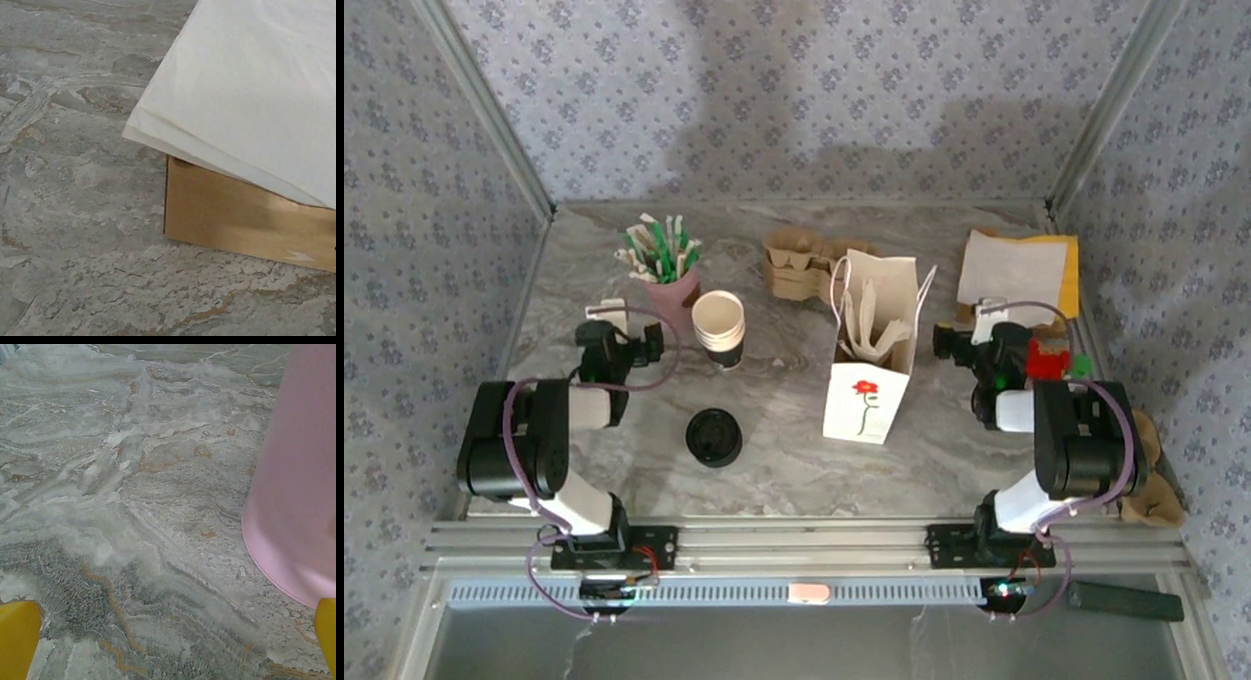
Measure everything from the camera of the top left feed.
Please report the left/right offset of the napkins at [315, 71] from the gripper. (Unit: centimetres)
Close to 6.5 centimetres right.
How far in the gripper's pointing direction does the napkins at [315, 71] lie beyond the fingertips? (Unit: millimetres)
The napkins at [315, 71] is 92 millimetres ahead.
